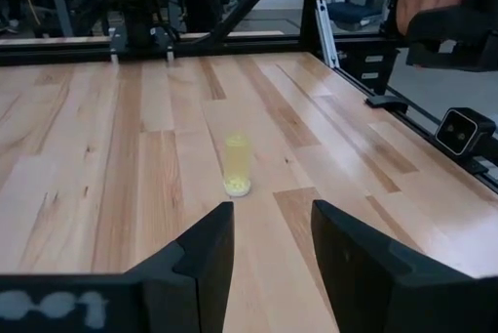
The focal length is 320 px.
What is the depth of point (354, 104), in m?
0.494
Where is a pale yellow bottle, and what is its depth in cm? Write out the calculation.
Position in the image: (238, 151)
Edges: (223, 165), (249, 165)
Size in the image = 249 - 223 = 26 px
Physical size ≈ 2.5 cm
Distance = focal length · physical size / size in the image = 320 · 2.5 / 26 = 30.8 cm
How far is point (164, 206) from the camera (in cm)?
29.7
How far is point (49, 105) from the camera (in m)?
0.457
